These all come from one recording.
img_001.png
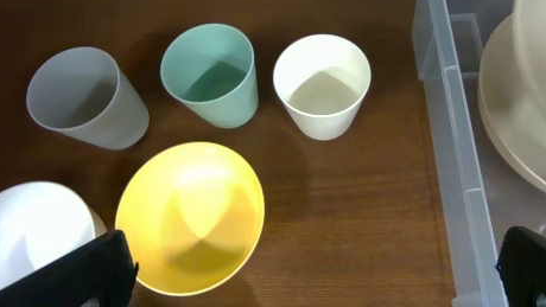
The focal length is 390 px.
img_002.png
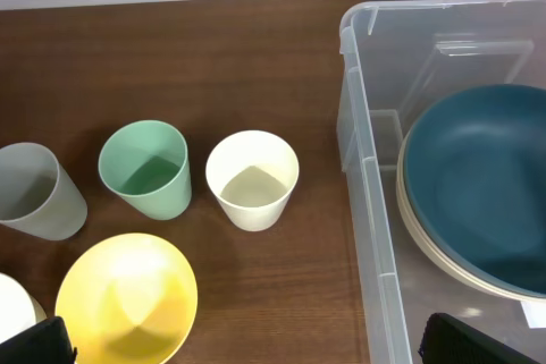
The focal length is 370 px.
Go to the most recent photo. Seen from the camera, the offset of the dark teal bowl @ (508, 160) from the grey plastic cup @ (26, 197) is 0.47 m to the right, 0.04 m up and 0.00 m back.
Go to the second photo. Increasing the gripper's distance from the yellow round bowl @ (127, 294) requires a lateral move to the right.
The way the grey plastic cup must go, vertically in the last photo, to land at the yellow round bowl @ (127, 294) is down.
